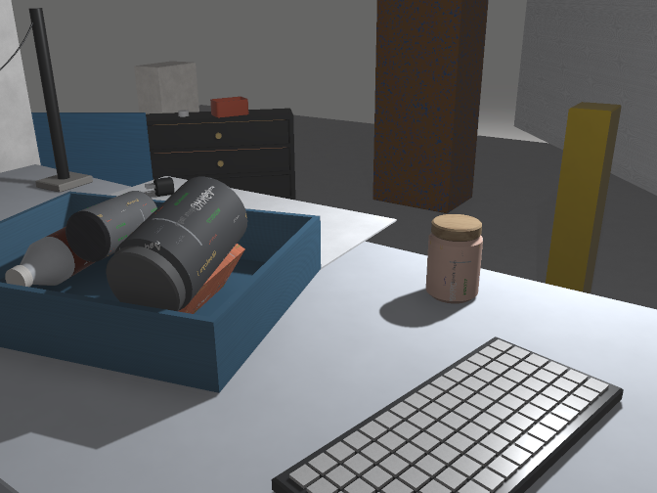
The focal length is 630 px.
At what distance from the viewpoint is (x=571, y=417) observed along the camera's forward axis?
0.535 meters

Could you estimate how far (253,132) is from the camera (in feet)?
9.197

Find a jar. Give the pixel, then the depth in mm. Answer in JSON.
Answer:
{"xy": [178, 246], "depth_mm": 593}

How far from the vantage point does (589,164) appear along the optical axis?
1871 mm

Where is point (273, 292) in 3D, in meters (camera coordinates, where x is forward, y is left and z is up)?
(0.693, 0.061, -0.051)

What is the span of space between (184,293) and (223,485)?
187 millimetres

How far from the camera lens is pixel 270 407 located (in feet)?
1.878

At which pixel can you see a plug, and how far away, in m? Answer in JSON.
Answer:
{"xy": [161, 187], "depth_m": 1.147}

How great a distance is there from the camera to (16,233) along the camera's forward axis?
0.834 meters

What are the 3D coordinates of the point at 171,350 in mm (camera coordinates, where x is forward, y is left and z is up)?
(588, 147, -98)

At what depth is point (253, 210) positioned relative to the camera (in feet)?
2.776

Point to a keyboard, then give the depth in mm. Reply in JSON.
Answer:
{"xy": [463, 429], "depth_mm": 519}

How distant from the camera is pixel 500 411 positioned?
1.778ft

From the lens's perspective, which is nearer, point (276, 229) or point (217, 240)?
point (217, 240)

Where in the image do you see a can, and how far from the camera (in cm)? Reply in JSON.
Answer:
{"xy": [107, 224], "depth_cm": 76.3}

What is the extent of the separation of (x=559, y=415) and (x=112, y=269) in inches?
16.47

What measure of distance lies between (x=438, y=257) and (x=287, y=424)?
0.290m

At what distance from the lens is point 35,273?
0.753 m

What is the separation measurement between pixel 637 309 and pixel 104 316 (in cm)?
59.0

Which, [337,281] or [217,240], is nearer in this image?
[217,240]
